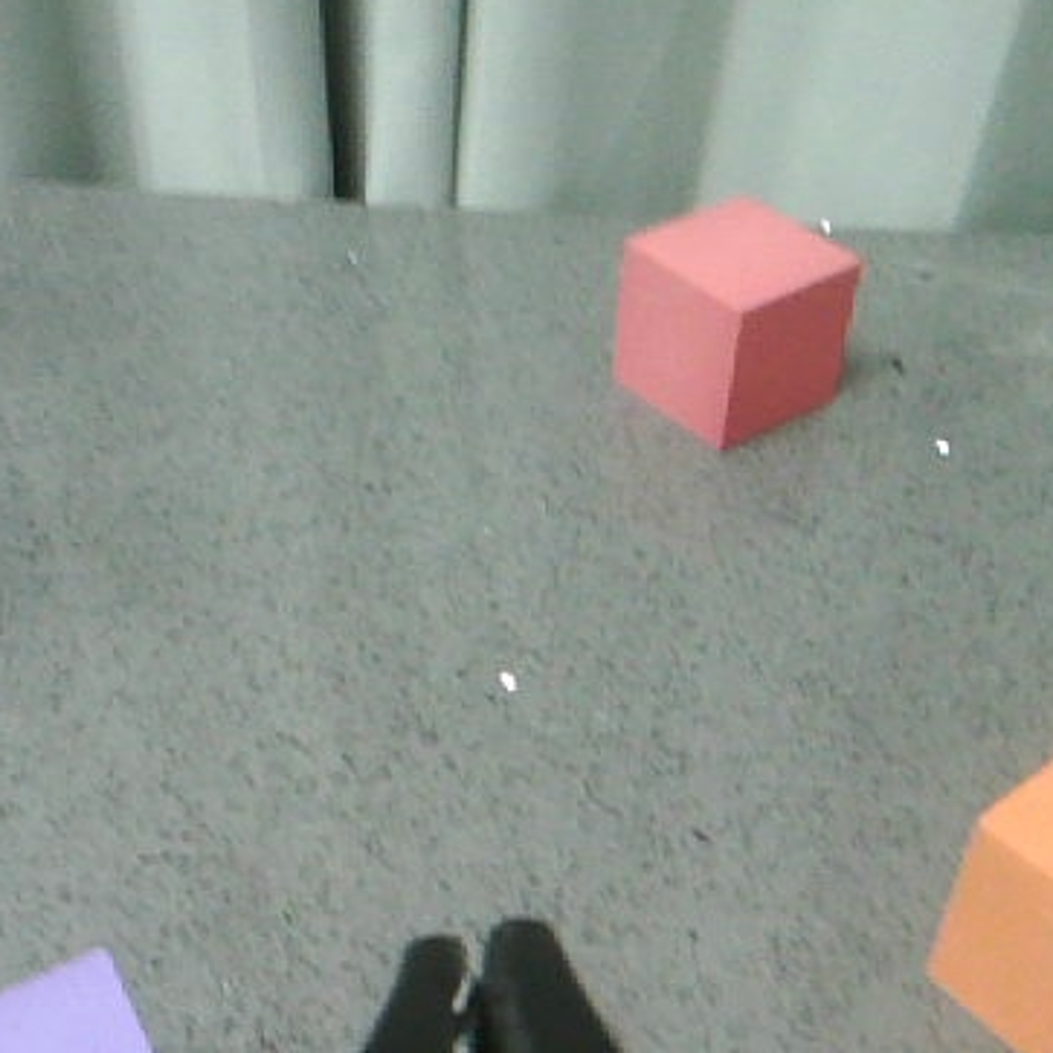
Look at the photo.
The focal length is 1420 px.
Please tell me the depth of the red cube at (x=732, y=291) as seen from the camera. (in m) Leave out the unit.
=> 0.498
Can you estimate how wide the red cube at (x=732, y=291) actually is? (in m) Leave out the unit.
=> 0.083
